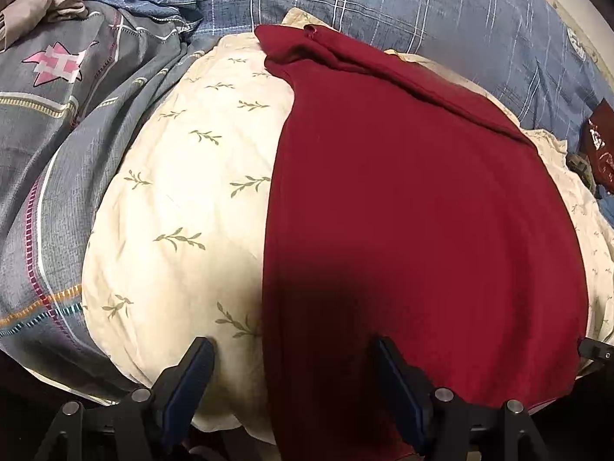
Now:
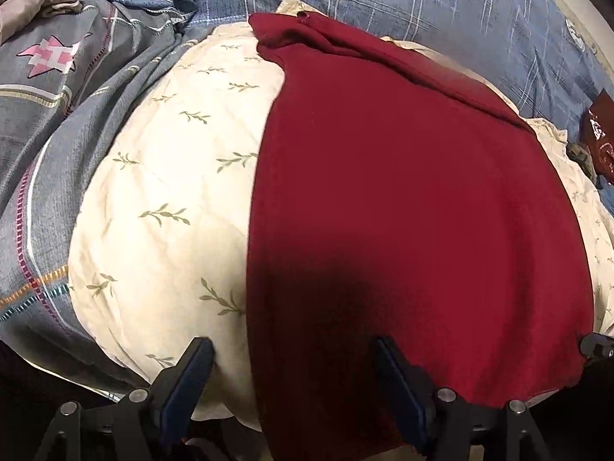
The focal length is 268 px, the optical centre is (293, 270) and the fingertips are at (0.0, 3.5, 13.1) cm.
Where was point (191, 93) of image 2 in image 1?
[200, 110]
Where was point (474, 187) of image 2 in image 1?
[475, 206]
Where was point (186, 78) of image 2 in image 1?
[194, 93]
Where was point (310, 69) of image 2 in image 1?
[318, 86]
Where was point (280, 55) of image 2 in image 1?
[288, 71]
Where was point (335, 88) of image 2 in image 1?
[343, 108]
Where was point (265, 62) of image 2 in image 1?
[273, 78]
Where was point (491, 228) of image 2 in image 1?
[490, 246]
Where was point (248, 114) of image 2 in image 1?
[259, 135]
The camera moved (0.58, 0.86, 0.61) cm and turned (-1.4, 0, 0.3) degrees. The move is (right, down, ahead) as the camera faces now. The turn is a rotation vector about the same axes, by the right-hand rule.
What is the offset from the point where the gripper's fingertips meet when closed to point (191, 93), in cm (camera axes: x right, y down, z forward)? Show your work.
Match in image 1: (200, 110)
Lens distortion: too large to triangulate
Depth by eye ≈ 15.9 cm
Right of the camera ≈ -7.7 cm
Down from the camera ≈ -13.3 cm
Offset = (right, down, depth) − fingertips = (-7.7, -13.3, 15.9) − (0.0, 3.5, 13.1) = (-7.7, -16.8, 2.8) cm
Would the fingertips close on that exact spot? no
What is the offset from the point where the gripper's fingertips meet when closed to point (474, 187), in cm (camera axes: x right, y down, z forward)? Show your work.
Match in image 1: (475, 206)
Lens distortion: too large to triangulate
Depth by eye ≈ 15.1 cm
Right of the camera ≈ 12.8 cm
Down from the camera ≈ -5.9 cm
Offset = (right, down, depth) − fingertips = (12.8, -5.9, 15.1) − (0.0, 3.5, 13.1) = (12.8, -9.4, 2.0) cm
Would the fingertips close on that exact spot? no
